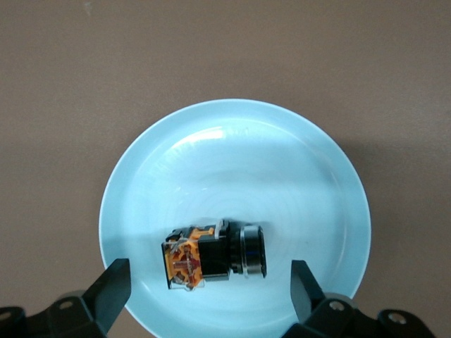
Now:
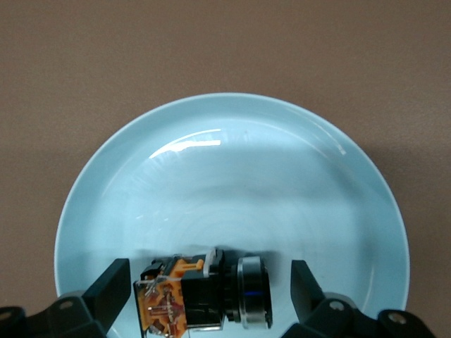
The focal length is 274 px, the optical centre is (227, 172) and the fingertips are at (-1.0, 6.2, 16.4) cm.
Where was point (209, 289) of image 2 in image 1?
[218, 248]
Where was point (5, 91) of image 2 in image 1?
[53, 95]
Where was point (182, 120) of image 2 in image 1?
[196, 119]
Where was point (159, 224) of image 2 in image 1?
[178, 201]
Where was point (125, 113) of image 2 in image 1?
[151, 112]
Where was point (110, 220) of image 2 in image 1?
[139, 198]
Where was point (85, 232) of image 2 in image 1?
[121, 208]
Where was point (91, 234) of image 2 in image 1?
[125, 209]
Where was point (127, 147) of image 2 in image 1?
[154, 140]
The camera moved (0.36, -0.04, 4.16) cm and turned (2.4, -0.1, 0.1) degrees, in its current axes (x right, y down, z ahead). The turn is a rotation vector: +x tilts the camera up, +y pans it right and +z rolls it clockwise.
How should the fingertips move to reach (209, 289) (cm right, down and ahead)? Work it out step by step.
Match in image 1: (218, 248)
Lens distortion: small
Without the rotation = (218, 248) rotated by (-2.4, 0.1, -0.1) degrees = (219, 261)
Shift in y = 261 - 289 = -28 px
Pixels from centre = 261 - 172 = 89 px
Depth = (focal length * move down - pixels from centre * move ahead) / shift = (274 * (-0.04) - 89 * 4.16) / (-28) = (-10.96 - 370.24) / (-28) = -381.2 / (-28) = 13.6 cm
Right of the camera = (x - centre x) * depth / focal length = (209 - 227) * 13.6 / 274 = -0.9 cm
Down from the camera = (y - centre y) * depth / focal length = (289 - 172) * 13.6 / 274 = 5.8 cm
Offset = (right, down, depth) - fingertips = (-0.9, 5.8, 13.6) - (-1.0, 6.2, 16.4) = (0.1, -0.4, -2.8) cm
Between the fingers? maybe
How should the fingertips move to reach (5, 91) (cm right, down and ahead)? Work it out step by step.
Match in image 1: (53, 95)
Lens distortion: small
Without the rotation = (53, 95) rotated by (-2.4, 0.1, -0.1) degrees = (55, 108)
Shift in x = 55 - 5 = 50 px
Pixels from centre = 55 - 227 = -172 px
Depth = (focal length * move right - pixels from centre * move ahead) / shift = (274 * 0.36 - (-172) * 4.16) / 50 = (98.64 - (-715.52)) / 50 = 814.16 / 50 = 16.3 cm
Right of the camera ~ -13.4 cm
Down from the camera ~ -4.8 cm
Offset = (right, down, depth) - fingertips = (-13.4, -4.8, 16.3) - (-1.0, 6.2, 16.4) = (-12.4, -11.0, -0.1) cm
Between the fingers? no
